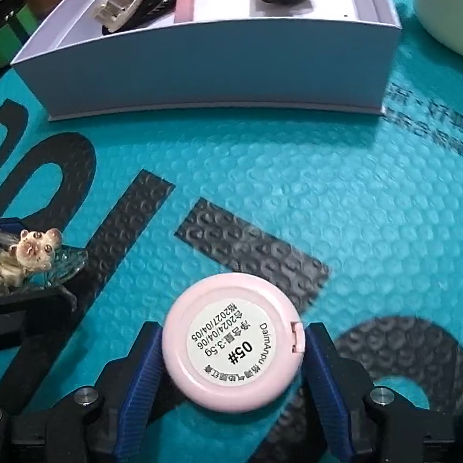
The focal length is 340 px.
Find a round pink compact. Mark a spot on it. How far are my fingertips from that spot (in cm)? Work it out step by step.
Where the fingertips would meet: pixel (237, 333), depth ≈ 12.9 cm
Round pink compact: pixel (233, 349), depth ≈ 10.5 cm
Forward = object depth − fingertip depth = 10.5 − 12.9 = -2.4 cm
Right of the fingertips ≈ -0.1 cm
Down from the fingertips ≈ -0.1 cm
Total distance = √(forward² + right² + down²) = √((-2.4)² + (-0.1)² + (-0.1)²) = 2.4 cm
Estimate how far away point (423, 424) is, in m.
0.065
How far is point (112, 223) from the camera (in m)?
0.164
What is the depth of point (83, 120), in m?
0.200
